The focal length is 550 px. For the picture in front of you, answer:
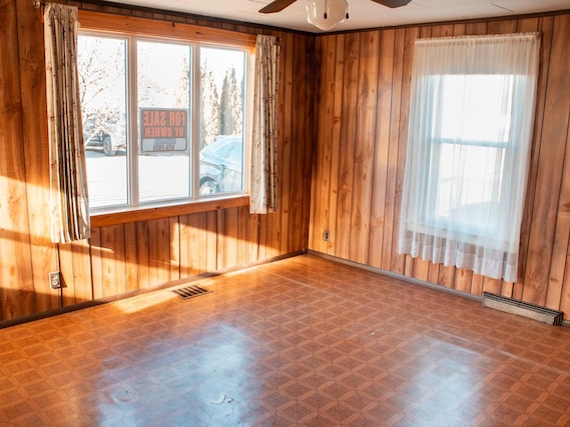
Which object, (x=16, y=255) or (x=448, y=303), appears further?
(x=448, y=303)

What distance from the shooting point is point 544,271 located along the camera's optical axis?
4388 millimetres

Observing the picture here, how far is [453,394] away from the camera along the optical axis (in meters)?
3.29

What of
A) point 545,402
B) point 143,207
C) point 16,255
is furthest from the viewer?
point 143,207

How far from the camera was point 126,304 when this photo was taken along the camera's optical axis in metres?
4.49

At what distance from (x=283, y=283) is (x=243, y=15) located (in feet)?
7.93

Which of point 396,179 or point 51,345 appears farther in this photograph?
point 396,179

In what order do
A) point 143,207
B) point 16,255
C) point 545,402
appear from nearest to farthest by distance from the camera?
point 545,402 < point 16,255 < point 143,207

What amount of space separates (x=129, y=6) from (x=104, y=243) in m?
1.87

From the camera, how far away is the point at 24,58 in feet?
12.3

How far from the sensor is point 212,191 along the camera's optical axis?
17.0 ft

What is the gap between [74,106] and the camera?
3.92 m

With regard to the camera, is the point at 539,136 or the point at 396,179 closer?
the point at 539,136

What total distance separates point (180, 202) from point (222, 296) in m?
0.92

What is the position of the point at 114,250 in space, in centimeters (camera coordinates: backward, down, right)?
(-445, 30, -139)

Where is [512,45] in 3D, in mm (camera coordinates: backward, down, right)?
(-4257, -1302, 1759)

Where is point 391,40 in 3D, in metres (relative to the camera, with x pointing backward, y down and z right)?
(-5.11, -1.61, 0.99)

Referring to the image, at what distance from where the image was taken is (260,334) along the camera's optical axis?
4.01 meters

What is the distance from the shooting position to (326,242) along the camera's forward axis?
5992mm

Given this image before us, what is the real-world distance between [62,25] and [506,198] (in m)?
3.57

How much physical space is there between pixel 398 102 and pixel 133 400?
3.50 metres

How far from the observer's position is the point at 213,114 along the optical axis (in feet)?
16.6

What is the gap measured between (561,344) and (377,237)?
1981 millimetres
